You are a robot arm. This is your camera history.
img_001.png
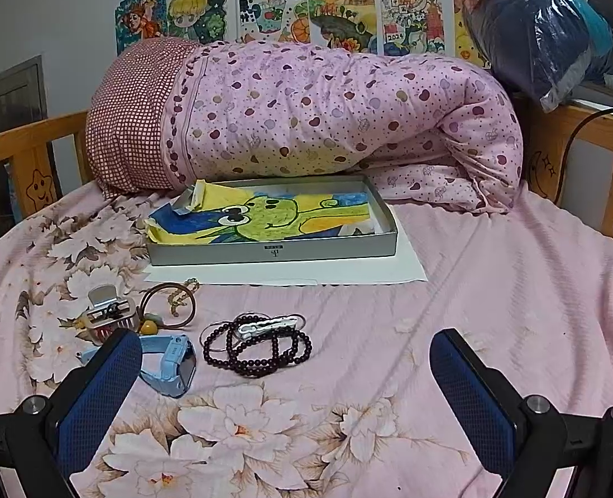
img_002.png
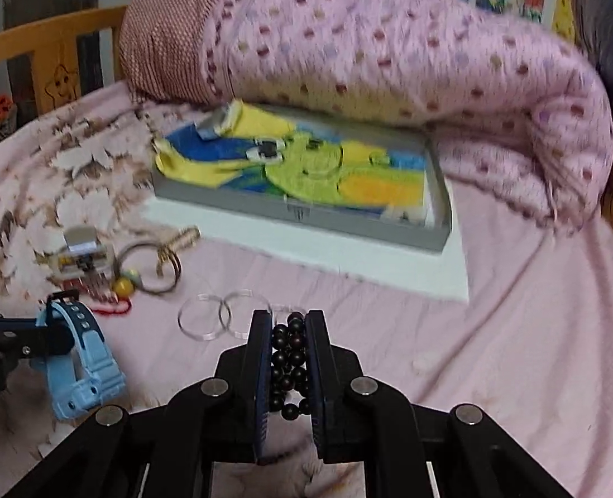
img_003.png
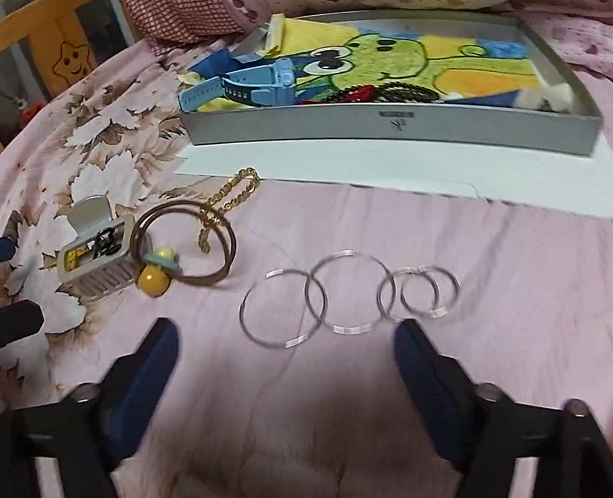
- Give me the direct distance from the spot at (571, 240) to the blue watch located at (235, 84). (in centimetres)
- about 27.4 cm
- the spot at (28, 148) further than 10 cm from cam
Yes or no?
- yes
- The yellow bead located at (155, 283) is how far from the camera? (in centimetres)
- about 18.0 cm
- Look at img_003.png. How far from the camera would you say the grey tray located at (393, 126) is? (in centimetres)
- about 22.6 cm
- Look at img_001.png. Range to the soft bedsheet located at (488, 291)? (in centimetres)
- about 35.0 cm
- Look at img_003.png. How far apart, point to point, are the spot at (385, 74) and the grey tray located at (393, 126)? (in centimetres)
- about 11.9 cm
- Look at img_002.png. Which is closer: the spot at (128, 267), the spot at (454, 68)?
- the spot at (128, 267)
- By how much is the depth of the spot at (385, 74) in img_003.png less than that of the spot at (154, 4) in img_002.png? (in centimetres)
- 19.2 cm
